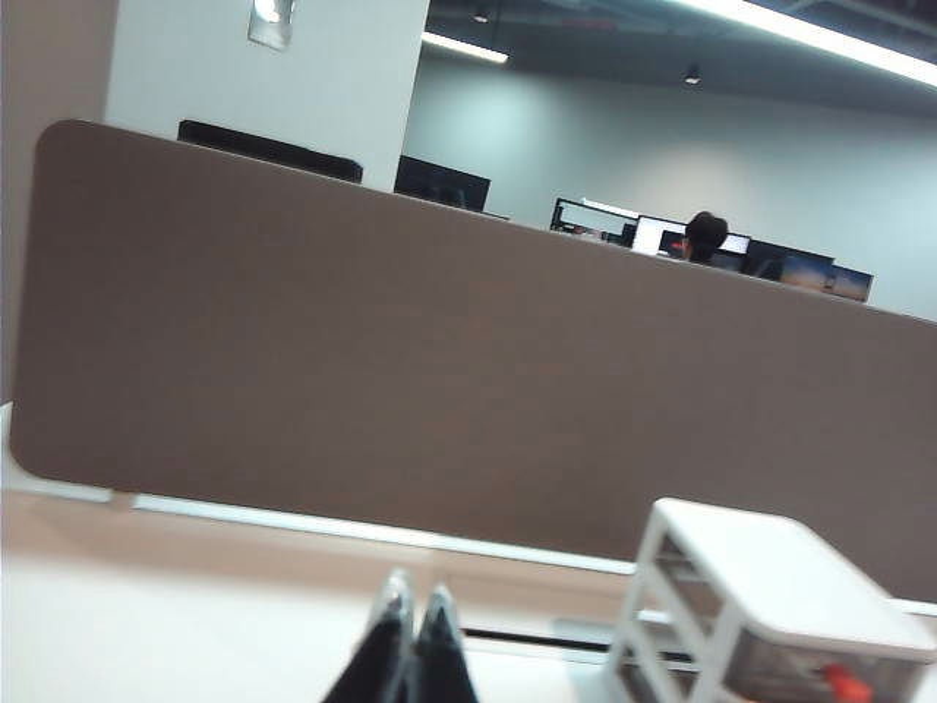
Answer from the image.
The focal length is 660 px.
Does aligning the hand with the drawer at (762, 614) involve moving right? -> Yep.
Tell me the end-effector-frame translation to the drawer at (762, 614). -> 17.3 centimetres to the right, 24.8 centimetres down, 20.8 centimetres forward.
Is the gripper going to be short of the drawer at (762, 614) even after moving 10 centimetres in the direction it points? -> Yep.
